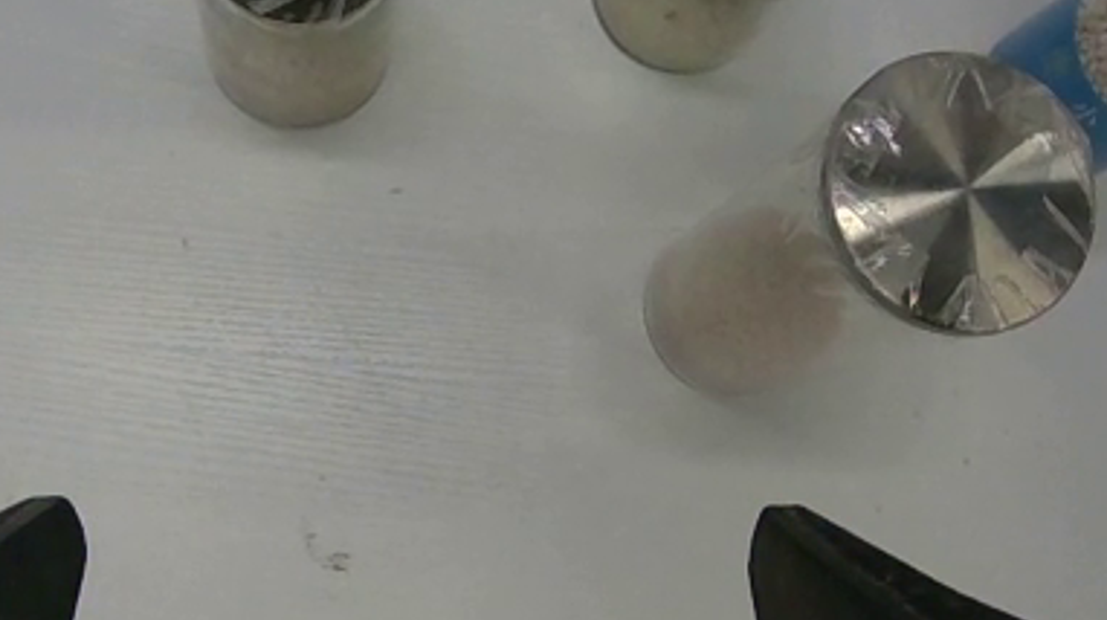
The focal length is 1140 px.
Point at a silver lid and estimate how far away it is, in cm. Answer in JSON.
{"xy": [954, 157], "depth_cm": 25.7}
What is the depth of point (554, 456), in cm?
39.1
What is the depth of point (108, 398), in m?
0.374
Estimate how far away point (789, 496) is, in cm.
40.1
